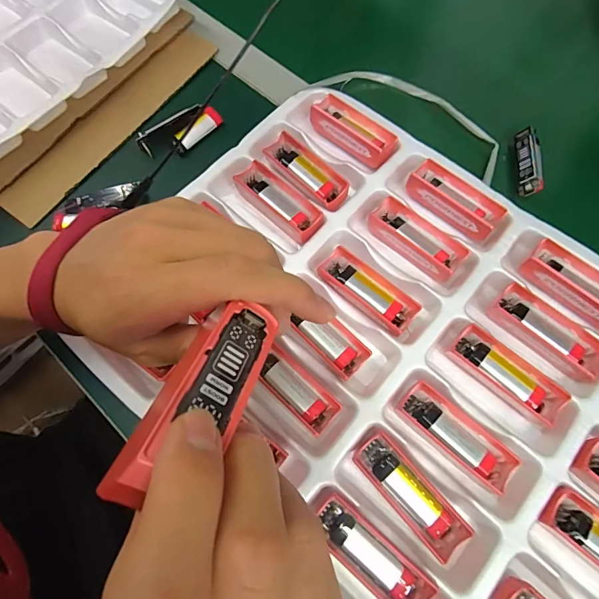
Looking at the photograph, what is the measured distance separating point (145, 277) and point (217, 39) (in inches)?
15.31

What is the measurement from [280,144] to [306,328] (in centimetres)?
16.9

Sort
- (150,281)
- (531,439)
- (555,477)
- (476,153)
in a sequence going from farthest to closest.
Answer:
(476,153) → (531,439) → (555,477) → (150,281)

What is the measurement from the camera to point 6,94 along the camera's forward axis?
38.3 centimetres

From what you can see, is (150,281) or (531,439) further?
(531,439)

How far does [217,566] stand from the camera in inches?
3.34

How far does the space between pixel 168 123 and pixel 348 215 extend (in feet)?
0.63

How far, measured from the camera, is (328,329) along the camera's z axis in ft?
0.95

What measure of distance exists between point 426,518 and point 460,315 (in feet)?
0.45

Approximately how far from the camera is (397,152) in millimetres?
339

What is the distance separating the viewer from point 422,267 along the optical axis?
310mm

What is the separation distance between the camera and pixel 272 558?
0.09 meters

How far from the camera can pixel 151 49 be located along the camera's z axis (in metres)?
0.39

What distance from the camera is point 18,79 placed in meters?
0.39

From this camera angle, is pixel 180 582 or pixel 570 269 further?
pixel 570 269

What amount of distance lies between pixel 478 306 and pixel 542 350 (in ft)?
0.17

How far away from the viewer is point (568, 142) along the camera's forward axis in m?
0.87

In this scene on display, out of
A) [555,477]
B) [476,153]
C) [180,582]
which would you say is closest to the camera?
[180,582]

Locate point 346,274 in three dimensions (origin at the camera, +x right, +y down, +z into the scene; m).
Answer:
(0.037, -0.020, 0.306)

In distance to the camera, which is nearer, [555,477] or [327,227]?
[555,477]

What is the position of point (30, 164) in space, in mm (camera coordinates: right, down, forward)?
(-249, -125, 361)

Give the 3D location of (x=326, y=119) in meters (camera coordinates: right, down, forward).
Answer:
(0.024, -0.162, 0.351)

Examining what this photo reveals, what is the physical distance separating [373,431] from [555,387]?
0.423 ft
